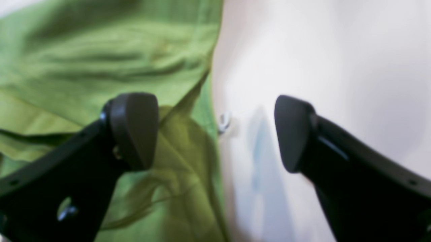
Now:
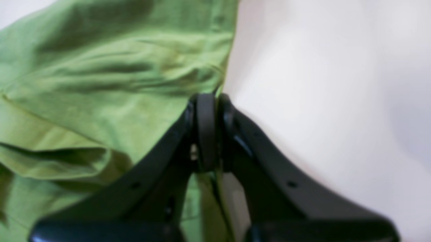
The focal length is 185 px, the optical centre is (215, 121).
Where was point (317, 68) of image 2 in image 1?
[287, 91]
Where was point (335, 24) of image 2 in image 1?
[303, 55]
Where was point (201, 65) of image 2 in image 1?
moved
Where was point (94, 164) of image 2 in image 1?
hidden
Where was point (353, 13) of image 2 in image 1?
[317, 47]
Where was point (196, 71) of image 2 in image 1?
moved
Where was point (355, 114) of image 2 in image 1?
hidden
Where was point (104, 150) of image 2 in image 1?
hidden
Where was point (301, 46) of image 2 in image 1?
[275, 71]
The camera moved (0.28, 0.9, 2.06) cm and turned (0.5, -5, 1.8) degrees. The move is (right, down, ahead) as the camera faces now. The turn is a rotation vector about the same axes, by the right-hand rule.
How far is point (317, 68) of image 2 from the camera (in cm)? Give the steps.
In image 1: (287, 91)
Lens distortion: small
Corrected for the turn = (287, 91) rotated by (-0.5, 5, -1.8) degrees = (305, 89)
Parallax in y = 89 - 68 = 21 px
Pixels from centre = 89 - 121 = -32 px
Depth = (focal length * move down - pixels from centre * move ahead) / parallax = (185 * 0.9 - (-32) * 2.06) / 21 = (166.5 - (-65.92)) / 21 = 232.42 / 21 = 11.1 cm
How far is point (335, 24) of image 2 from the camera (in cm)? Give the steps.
In image 1: (303, 55)
Lens distortion: small
Corrected for the turn = (303, 55) rotated by (-0.5, 5, -1.8) degrees = (321, 51)
Parallax in y = 51 - 24 = 27 px
Pixels from centre = 51 - 121 = -70 px
Depth = (focal length * move down - pixels from centre * move ahead) / parallax = (185 * 0.9 - (-70) * 2.06) / 27 = (166.5 - (-144.2)) / 27 = 310.7 / 27 = 11.5 cm
